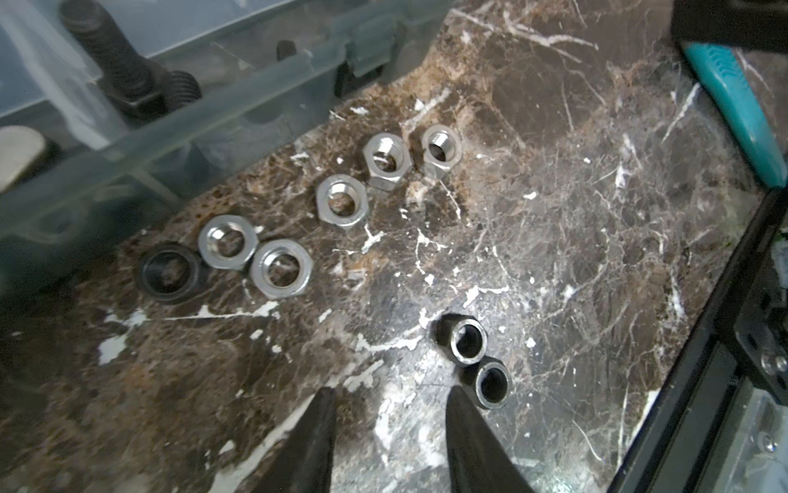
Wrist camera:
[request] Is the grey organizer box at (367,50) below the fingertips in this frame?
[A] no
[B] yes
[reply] [A] no
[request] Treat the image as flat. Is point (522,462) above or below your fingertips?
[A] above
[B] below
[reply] [B] below
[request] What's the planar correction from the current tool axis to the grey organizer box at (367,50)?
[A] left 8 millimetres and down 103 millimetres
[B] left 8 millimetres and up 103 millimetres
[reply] [B] left 8 millimetres and up 103 millimetres
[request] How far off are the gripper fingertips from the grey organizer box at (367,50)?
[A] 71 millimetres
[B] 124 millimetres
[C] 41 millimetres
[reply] [B] 124 millimetres
